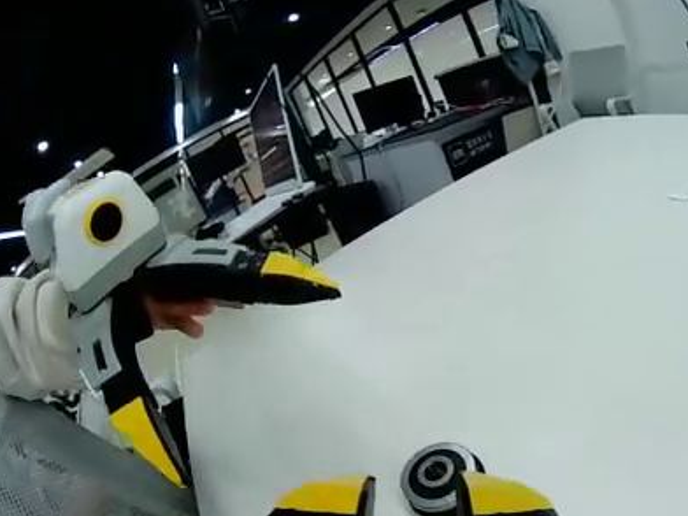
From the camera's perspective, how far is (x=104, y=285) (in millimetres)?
191

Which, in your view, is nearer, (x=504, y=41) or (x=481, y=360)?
(x=481, y=360)

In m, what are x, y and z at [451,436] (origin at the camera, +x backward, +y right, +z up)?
(-0.201, 0.064, -0.109)

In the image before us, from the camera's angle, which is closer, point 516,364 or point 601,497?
point 601,497

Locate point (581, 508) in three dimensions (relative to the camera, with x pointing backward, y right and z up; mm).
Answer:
(-117, 108, -116)

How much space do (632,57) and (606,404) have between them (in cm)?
218.0

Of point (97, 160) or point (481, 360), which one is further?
point (97, 160)

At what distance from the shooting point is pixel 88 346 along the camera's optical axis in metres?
0.17

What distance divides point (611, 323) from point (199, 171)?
3.14m

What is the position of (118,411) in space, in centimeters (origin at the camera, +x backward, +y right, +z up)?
(-14.3, -11.2, -6.8)

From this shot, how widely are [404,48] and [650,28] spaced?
96.91 inches

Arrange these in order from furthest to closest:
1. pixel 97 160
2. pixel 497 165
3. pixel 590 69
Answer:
pixel 97 160
pixel 590 69
pixel 497 165

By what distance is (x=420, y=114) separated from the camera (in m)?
2.40

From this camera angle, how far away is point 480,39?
2708 millimetres

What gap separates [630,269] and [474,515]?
287 millimetres

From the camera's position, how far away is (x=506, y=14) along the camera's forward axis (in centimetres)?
162.7

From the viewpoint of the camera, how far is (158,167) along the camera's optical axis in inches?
181.85

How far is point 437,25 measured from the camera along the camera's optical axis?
2940mm

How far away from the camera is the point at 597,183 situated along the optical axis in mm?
438

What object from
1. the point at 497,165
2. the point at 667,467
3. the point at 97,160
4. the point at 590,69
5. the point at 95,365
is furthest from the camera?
the point at 97,160

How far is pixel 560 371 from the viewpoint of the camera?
20.2 cm

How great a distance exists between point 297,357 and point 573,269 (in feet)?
0.95

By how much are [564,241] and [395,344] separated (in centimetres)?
21.2
